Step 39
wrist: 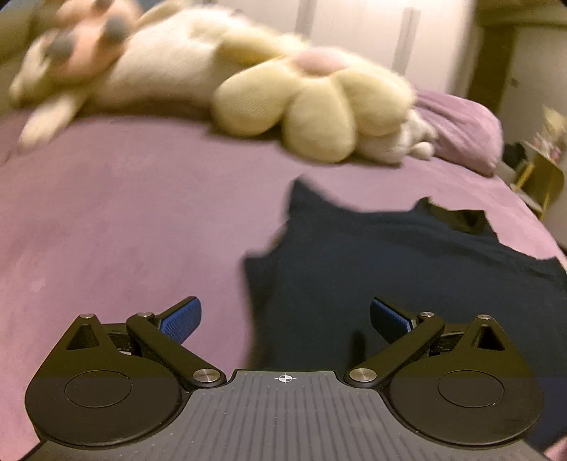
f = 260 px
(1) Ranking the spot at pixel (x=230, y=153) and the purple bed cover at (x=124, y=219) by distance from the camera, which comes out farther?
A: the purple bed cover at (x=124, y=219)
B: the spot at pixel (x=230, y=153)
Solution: B: the spot at pixel (x=230, y=153)
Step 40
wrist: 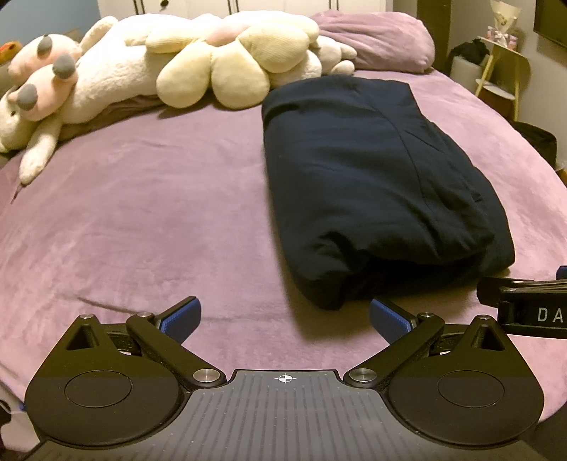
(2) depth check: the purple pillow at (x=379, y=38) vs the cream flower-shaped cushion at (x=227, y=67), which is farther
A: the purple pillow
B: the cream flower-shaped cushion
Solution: A: the purple pillow
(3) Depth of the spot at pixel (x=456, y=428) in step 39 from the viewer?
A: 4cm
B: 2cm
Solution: A: 4cm
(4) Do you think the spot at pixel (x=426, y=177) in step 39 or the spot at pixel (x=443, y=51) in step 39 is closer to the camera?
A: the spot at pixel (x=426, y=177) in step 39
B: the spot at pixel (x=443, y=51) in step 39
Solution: A: the spot at pixel (x=426, y=177) in step 39
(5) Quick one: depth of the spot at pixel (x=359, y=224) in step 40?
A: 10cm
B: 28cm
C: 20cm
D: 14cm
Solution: C: 20cm
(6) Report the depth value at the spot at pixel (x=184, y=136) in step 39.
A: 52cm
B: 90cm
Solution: A: 52cm
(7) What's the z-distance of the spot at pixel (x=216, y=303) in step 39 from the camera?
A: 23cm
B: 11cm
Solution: A: 23cm
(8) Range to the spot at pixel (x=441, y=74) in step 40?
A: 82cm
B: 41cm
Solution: A: 82cm
